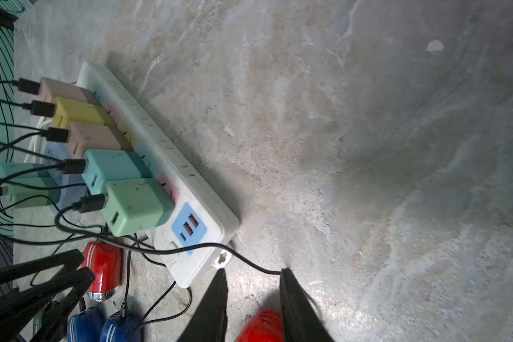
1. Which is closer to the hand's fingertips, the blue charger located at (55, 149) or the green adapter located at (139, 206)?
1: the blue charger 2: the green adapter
2: the green adapter
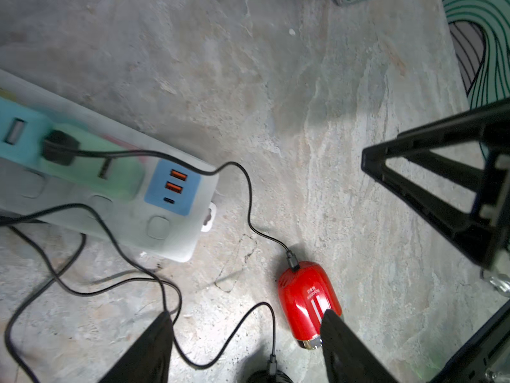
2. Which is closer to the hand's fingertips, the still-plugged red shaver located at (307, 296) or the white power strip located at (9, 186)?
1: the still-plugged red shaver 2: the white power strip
1: the still-plugged red shaver
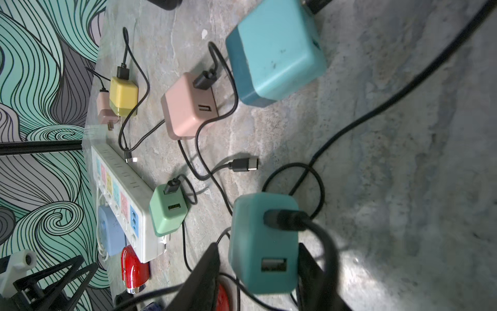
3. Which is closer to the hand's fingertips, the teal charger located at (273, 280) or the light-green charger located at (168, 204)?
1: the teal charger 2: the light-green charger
1: the teal charger
